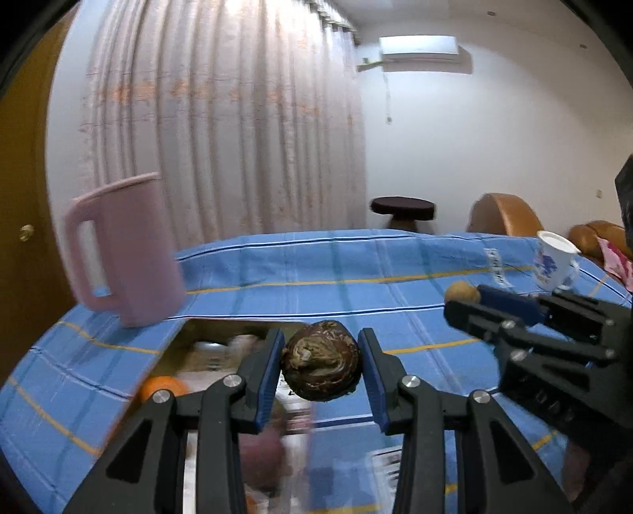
Q: Which one's nearer, the dark brown mottled fruit at 321,362 or the spot at 431,138?
A: the dark brown mottled fruit at 321,362
Q: Determine the additional camera distance of the spot at 470,199 over the spot at 116,256. I need it in centimeters.
A: approx. 188.0 cm
Q: Tell me how far into the scene the spot at 222,105 sits, measured from the camera. I need it in centimeters.
A: approx. 92.7 cm
Q: depth of the spot at 118,333
I need it in centimeters.
A: approx. 26.5 cm
Q: How far back from the lens is the spot at 456,212 in centimeters?
A: approx. 225.3 cm
Q: Could you estimate how far the spot at 148,217 is from the camera in centimeters?
A: approx. 26.6 cm
